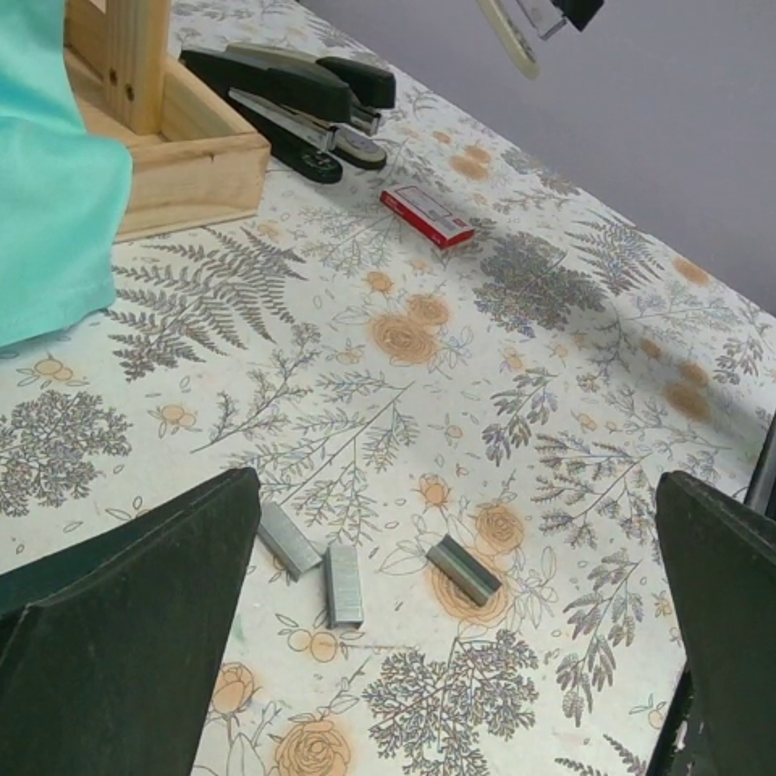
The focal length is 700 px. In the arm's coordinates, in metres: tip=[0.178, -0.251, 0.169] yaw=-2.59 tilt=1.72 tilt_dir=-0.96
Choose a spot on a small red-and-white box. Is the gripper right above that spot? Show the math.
Small red-and-white box: at (406, 201)
Going straight down, the gripper lands at: (298, 765)
Error right in the picture ≈ 0.002 m
Error up in the picture ≈ 0.411 m
Picture right, in the arm's axes = (cos(yaw), sin(yaw)) = (cos(-2.59), sin(-2.59)) = (-0.852, -0.524)
Picture up, in the arm's axes = (-sin(yaw), cos(yaw)) = (0.524, -0.852)
Move = error right * picture right + error up * picture up = 0.002 * (-0.852, -0.524) + 0.411 * (0.524, -0.852) = (0.214, -0.351) m
New position = tip + move = (0.178, -0.251) + (0.214, -0.351) = (0.392, -0.602) m
Distance to move = sqrt(0.214^2 + (-0.351)^2) = 0.411 m
Lined up (within 0.02 m)? 0.411 >= 0.02, so no
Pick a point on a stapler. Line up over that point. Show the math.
Stapler: at (311, 101)
Going straight down, the gripper lands at: (298, 765)
Error right in the picture ≈ -0.088 m
Error up in the picture ≈ 0.423 m
Picture right, in the arm's axes = (cos(yaw), sin(yaw)) = (cos(-2.59), sin(-2.59)) = (-0.852, -0.524)
Picture up, in the arm's axes = (-sin(yaw), cos(yaw)) = (0.524, -0.852)
Move = error right * picture right + error up * picture up = -0.088 * (-0.852, -0.524) + 0.423 * (0.524, -0.852) = (0.297, -0.314) m
New position = tip + move = (0.178, -0.251) + (0.297, -0.314) = (0.475, -0.565) m
Distance to move = sqrt(0.297^2 + (-0.314)^2) = 0.432 m
Lined up already (within 0.02 m)? 0.432 >= 0.02, so no
